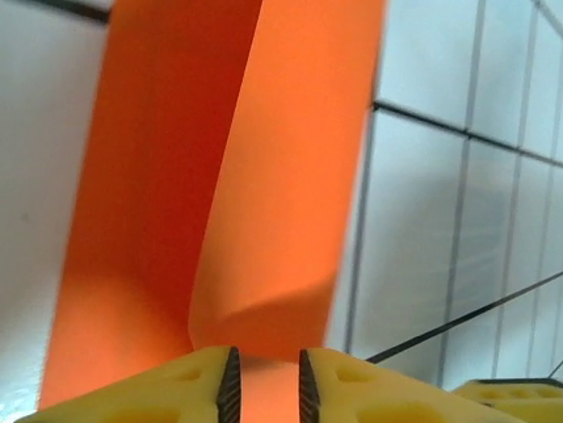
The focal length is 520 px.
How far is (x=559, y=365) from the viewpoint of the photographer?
550 mm

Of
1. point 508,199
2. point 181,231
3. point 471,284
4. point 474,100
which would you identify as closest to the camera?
point 181,231

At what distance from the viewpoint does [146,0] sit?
108mm

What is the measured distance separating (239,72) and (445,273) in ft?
0.57

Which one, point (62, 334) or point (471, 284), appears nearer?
point (62, 334)

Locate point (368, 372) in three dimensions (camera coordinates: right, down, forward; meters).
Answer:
(0.013, 0.024, 0.081)

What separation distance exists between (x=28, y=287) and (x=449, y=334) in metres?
0.23

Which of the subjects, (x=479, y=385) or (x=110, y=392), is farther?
(x=479, y=385)

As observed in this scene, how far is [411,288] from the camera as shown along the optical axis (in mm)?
234

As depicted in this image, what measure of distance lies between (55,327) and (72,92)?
47mm

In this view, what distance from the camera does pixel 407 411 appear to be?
2.87 inches

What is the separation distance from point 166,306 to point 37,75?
6.0 cm

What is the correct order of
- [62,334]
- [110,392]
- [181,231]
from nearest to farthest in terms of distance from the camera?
[110,392], [62,334], [181,231]

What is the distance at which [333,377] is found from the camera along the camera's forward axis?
8.0cm

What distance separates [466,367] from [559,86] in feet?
0.81

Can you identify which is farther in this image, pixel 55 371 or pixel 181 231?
pixel 181 231

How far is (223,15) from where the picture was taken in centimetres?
12.6

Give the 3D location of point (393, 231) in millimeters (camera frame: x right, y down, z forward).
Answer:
(45, 8, 214)

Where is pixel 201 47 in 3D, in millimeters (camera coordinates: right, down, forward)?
(-19, -39, 122)

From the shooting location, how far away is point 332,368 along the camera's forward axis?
0.08 m

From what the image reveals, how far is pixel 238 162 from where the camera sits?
0.410 feet

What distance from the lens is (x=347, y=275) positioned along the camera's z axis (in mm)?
189

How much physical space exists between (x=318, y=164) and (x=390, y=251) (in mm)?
67
